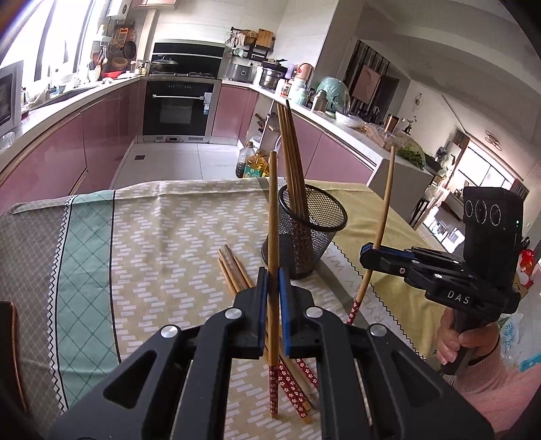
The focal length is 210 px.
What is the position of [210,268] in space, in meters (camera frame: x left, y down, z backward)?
(0.076, 0.060, -0.246)

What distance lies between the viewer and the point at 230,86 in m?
1.890

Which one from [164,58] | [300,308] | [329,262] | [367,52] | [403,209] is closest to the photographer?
[300,308]

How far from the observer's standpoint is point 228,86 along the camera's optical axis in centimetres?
187.9

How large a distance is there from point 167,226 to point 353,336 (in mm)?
271

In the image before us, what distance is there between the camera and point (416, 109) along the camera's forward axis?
3.473m

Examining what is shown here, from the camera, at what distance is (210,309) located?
0.205 metres

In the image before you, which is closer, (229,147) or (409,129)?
(229,147)

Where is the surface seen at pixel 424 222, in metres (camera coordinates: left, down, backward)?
(-3.203, 0.067, -3.519)

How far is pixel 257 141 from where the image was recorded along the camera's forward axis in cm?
187.9

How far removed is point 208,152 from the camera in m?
2.095

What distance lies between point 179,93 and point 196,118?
1.204 feet

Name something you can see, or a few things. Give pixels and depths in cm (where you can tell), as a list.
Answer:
- chopstick [272, 237]
- tablecloth [162, 244]: 24.5 cm

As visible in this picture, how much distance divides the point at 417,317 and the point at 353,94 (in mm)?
3773

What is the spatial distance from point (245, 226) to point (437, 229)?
4740 mm

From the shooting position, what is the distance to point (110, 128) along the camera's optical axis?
1023 mm

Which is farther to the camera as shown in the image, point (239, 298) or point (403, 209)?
point (403, 209)

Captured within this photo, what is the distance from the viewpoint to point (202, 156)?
2004 mm
